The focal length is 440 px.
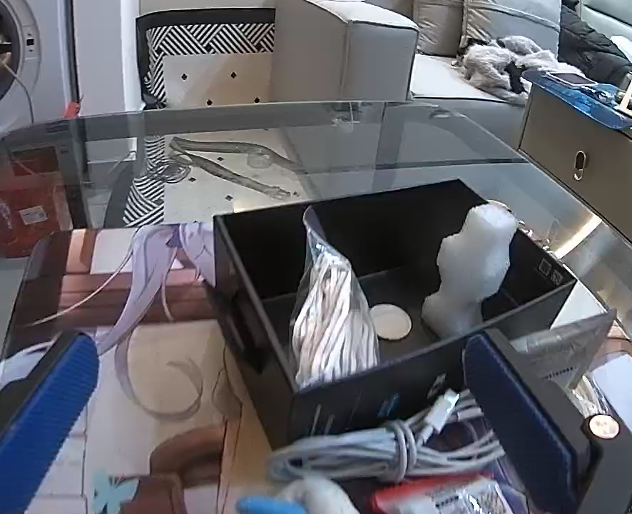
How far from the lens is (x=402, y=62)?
3.100 feet

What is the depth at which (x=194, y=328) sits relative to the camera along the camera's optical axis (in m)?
0.264

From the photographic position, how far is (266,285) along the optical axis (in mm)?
278

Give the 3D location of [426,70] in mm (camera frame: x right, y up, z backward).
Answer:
(348, 562, -1229)

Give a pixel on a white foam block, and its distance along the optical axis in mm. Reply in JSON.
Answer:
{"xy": [471, 270], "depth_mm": 236}

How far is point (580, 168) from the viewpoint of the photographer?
2.546 feet

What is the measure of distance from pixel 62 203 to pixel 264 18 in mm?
1408

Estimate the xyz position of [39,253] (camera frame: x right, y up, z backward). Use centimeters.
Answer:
(-21.4, -0.2, -29.2)

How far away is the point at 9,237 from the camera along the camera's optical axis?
0.992 ft

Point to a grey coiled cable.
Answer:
(379,449)

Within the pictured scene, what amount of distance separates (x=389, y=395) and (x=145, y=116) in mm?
489

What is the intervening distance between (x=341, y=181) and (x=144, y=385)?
301mm

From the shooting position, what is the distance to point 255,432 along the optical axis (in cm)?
21.5

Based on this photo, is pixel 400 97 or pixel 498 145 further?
pixel 400 97

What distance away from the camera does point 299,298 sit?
23.0cm

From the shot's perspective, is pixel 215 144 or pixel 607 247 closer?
pixel 607 247

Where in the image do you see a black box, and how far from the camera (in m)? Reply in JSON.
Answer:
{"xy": [429, 378], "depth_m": 0.187}

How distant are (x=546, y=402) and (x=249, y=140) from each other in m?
0.498

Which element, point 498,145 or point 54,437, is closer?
point 54,437

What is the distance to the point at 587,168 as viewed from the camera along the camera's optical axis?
761 millimetres
